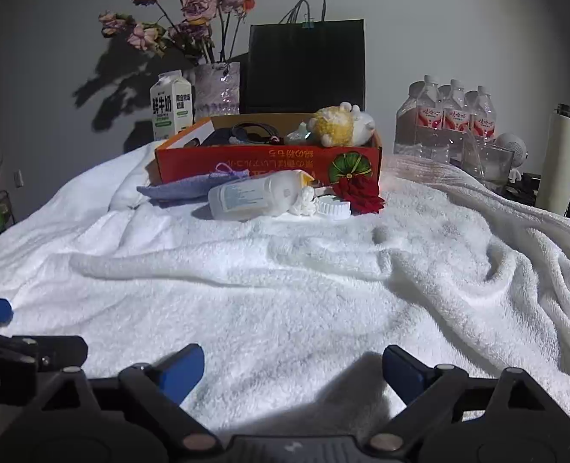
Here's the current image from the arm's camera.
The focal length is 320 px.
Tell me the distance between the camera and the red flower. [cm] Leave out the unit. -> 35.7
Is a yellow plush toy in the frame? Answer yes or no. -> yes
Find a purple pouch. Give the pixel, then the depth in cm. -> (x=192, y=184), 38.4 centimeters
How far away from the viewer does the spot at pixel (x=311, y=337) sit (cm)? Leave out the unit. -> 17.8
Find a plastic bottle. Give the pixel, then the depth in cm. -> (x=257, y=195), 32.2 centimeters
